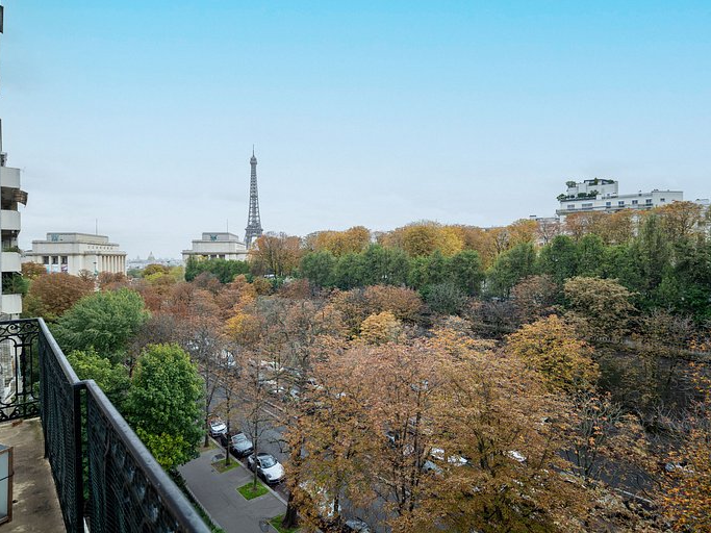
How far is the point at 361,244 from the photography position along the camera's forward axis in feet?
170

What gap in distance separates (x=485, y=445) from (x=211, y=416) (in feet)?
33.6

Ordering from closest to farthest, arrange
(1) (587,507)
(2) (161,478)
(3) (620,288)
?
(2) (161,478) < (1) (587,507) < (3) (620,288)

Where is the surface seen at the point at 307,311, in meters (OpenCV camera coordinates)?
(-2.64, 2.49, 23.22)

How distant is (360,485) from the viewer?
10.2 meters

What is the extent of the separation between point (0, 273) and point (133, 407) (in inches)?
215

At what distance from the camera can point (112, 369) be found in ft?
48.1

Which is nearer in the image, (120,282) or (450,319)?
(450,319)

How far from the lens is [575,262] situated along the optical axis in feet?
92.3

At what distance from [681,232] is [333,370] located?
25.6m

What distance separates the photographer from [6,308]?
1254 cm

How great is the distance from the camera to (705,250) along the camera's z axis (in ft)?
78.1

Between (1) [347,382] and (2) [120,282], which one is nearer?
(1) [347,382]

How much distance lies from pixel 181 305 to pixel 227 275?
1747 centimetres

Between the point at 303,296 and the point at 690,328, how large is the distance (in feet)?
81.2

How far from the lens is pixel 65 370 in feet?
8.25

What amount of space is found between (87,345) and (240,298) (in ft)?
53.3

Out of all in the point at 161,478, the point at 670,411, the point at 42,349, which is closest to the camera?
the point at 161,478

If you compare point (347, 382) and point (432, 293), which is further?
point (432, 293)

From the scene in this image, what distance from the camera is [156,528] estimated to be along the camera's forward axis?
136cm

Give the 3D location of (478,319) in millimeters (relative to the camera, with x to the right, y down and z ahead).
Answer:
(7703, 3311, 26933)

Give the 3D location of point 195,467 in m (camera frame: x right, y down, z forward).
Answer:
(-5.82, 7.30, 15.23)

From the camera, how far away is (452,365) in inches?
431
